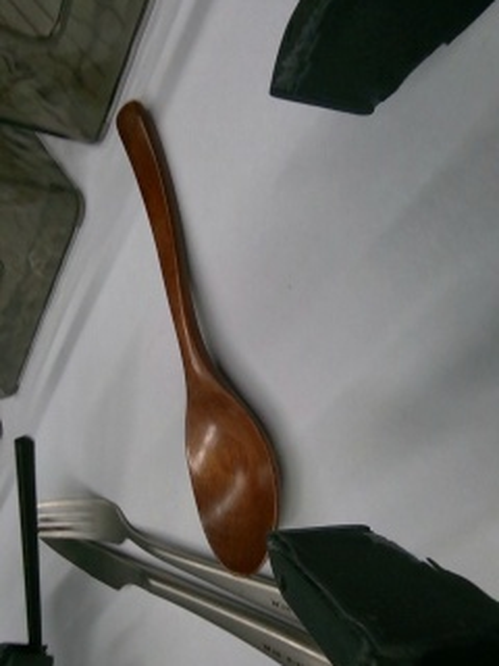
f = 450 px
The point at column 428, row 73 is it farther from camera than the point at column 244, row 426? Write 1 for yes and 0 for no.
0
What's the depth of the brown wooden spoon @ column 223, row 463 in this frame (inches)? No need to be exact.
6
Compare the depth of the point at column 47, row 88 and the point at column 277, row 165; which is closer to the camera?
point at column 277, row 165
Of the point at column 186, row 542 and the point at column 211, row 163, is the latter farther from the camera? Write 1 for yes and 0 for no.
0
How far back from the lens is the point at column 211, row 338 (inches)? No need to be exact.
7
